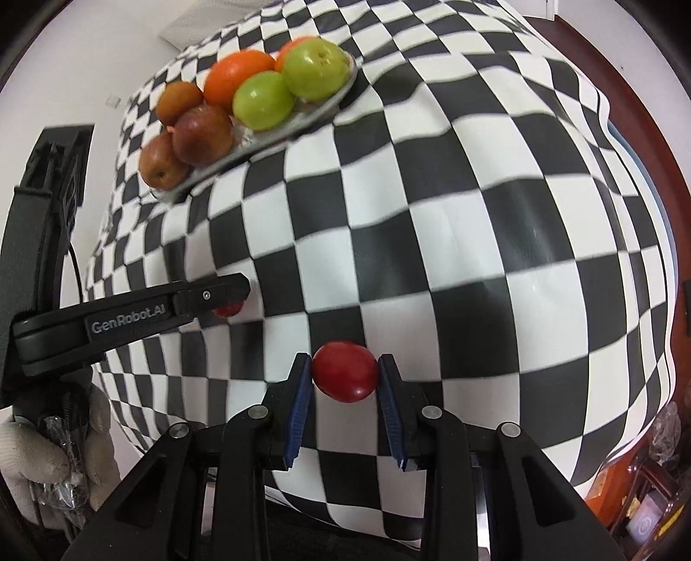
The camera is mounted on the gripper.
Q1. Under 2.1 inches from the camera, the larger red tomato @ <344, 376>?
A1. no

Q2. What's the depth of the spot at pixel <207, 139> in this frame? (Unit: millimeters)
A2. about 193 millimeters

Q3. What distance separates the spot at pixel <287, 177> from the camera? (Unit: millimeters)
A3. about 175 millimeters

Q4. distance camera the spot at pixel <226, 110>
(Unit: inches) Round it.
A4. about 8 inches

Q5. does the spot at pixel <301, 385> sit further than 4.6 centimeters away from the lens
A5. yes

